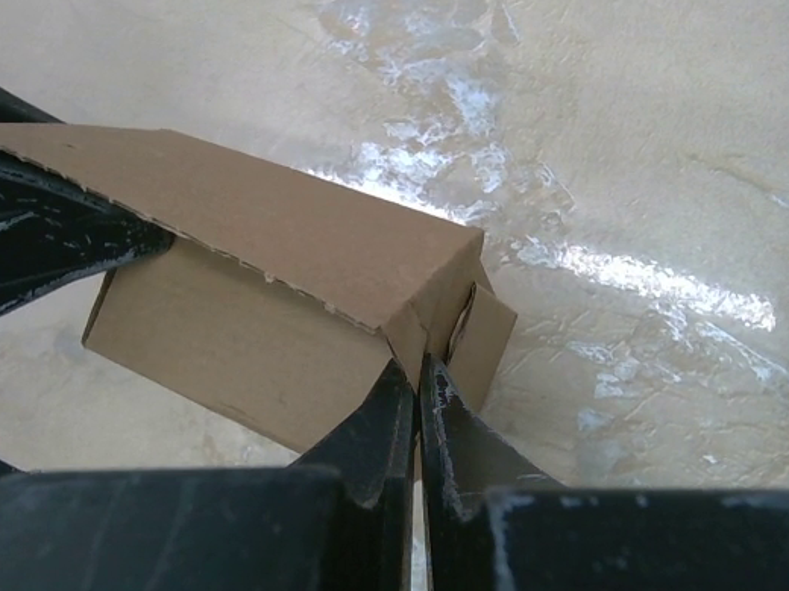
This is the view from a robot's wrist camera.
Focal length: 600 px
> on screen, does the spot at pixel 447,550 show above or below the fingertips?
In the image, the spot at pixel 447,550 is below the fingertips.
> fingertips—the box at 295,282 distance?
I'd put it at 4.8 centimeters.
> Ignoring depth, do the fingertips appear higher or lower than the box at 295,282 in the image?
In the image, the fingertips appear lower than the box at 295,282.
